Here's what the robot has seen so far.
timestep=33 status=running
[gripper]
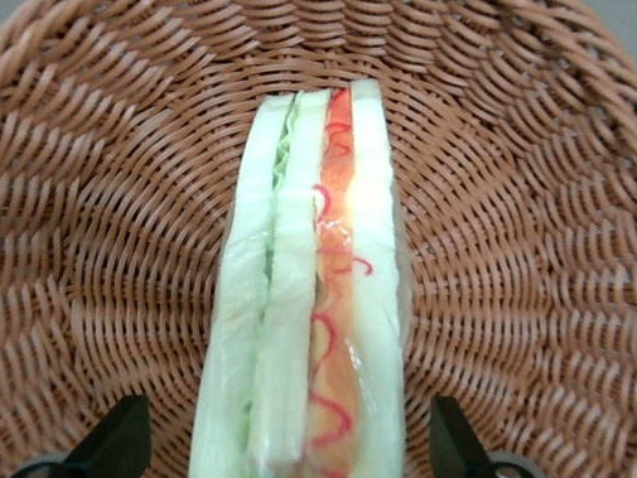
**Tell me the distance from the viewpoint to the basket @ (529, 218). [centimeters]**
21.2 centimetres

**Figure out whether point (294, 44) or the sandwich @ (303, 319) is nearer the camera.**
the sandwich @ (303, 319)

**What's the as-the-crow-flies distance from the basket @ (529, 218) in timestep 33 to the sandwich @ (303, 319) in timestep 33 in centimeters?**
13.6 centimetres

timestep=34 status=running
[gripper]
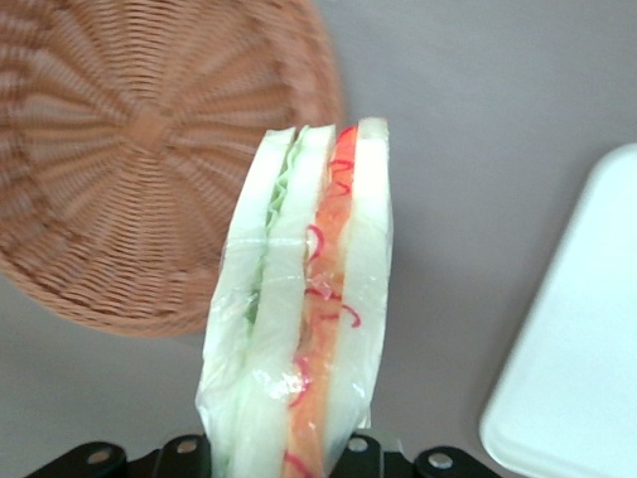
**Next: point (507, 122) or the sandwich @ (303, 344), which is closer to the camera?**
the sandwich @ (303, 344)

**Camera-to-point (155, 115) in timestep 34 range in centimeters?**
36.8 centimetres

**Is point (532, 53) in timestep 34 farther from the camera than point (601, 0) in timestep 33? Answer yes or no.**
yes

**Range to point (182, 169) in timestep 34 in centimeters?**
37.2 centimetres

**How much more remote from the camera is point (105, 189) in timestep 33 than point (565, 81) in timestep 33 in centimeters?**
4.4 centimetres

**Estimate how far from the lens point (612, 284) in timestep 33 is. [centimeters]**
19.0 centimetres

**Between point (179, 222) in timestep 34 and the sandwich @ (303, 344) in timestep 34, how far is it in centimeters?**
26.4 centimetres

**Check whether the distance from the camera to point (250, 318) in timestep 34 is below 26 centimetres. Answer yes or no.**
yes

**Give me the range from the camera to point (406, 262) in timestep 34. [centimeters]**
37.6 centimetres

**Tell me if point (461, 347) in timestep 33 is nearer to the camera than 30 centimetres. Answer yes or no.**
yes

